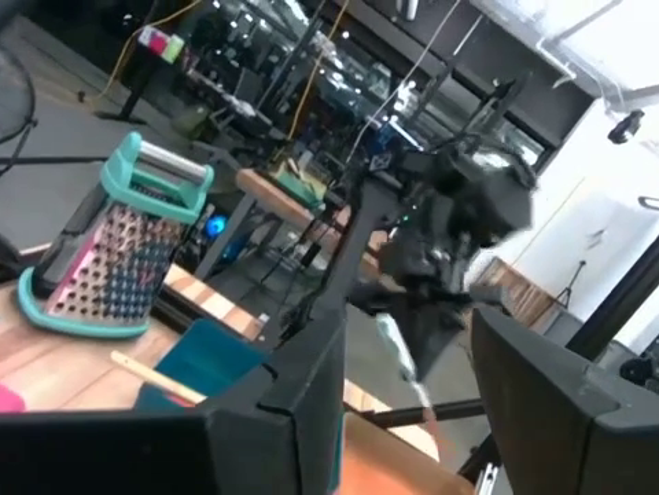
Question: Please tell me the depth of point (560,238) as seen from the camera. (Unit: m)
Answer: 4.435 m

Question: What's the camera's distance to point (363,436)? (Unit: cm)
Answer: 68.2 cm

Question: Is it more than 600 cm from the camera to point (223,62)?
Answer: no

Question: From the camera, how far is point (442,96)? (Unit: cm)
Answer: 457.6 cm

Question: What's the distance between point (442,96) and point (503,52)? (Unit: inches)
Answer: 29.7 in

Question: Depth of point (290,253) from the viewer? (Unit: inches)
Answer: 128.4 in

